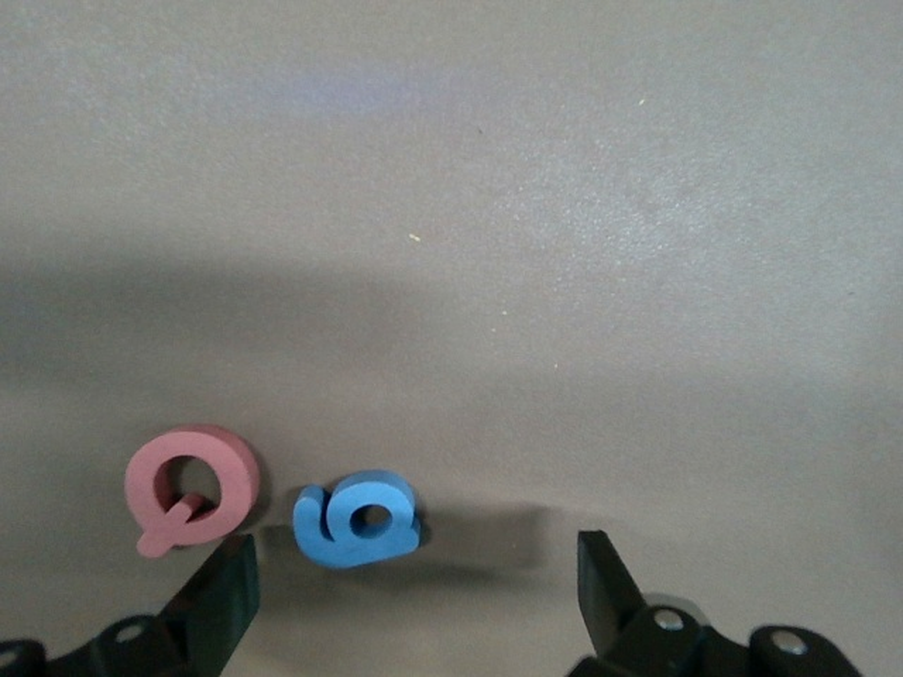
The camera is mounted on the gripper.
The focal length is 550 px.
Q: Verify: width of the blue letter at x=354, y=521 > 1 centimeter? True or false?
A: True.
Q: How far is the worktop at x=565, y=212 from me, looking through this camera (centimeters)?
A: 14.9 centimeters.
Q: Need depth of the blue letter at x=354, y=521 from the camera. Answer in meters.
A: 0.152 meters.
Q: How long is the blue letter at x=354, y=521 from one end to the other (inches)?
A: 1.3 inches.
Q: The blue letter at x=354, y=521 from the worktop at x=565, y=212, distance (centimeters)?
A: 10.3 centimeters.
